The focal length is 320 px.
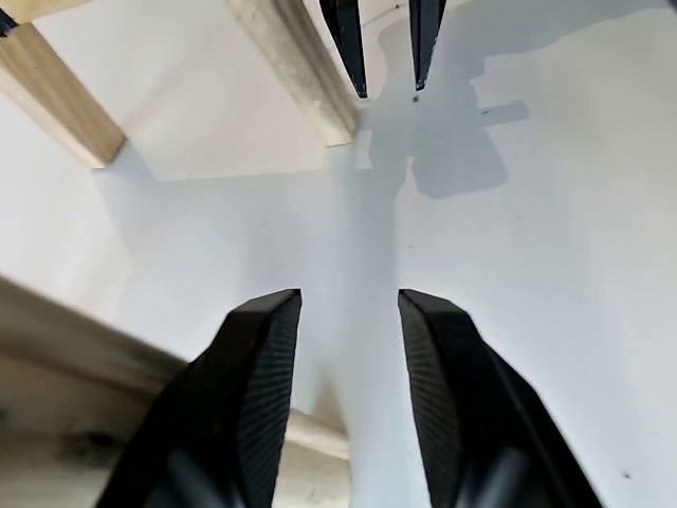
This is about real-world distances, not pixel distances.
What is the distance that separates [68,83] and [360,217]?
0.21m

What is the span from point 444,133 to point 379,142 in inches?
1.46

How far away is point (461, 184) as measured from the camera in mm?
165

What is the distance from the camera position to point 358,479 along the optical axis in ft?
0.39

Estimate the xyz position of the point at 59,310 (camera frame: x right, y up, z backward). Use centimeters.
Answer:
(-5.4, -0.6, -6.0)

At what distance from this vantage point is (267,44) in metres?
0.15

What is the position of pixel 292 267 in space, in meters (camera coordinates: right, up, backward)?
(-0.027, 0.005, -0.163)

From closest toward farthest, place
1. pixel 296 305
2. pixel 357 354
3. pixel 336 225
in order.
pixel 296 305, pixel 357 354, pixel 336 225

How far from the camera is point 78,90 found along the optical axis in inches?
8.33

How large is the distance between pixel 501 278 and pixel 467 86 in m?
0.13

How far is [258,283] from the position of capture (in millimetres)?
163

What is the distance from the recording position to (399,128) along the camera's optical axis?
0.19 m

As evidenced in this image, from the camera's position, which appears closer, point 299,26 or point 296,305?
point 296,305

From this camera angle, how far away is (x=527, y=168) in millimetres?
161

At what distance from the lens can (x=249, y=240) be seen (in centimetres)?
17.7

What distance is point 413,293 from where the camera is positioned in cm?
9.7

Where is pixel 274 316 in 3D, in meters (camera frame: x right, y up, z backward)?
(-0.017, -0.009, -0.075)

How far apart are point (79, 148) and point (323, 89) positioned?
0.593 feet

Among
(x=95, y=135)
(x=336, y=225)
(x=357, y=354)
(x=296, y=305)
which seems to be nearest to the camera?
(x=296, y=305)

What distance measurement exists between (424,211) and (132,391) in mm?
141

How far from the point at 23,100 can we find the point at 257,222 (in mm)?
164

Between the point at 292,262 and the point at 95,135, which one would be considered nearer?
the point at 292,262

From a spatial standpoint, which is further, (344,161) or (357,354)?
(344,161)
